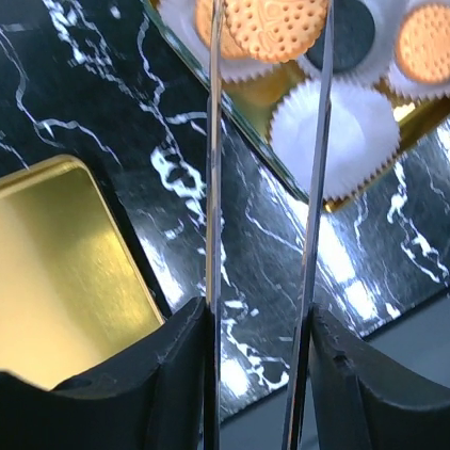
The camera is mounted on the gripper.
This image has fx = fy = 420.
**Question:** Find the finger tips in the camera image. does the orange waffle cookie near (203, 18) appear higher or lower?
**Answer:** Higher

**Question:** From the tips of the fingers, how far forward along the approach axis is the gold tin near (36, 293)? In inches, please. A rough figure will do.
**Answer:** 4 in

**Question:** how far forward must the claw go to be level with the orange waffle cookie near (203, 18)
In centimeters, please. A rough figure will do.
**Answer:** 20 cm

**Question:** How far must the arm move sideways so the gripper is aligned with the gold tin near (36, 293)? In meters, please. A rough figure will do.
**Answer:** 0.17 m left

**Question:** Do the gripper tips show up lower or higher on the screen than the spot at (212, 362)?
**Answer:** Higher

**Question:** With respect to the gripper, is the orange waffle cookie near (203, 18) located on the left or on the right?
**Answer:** Left

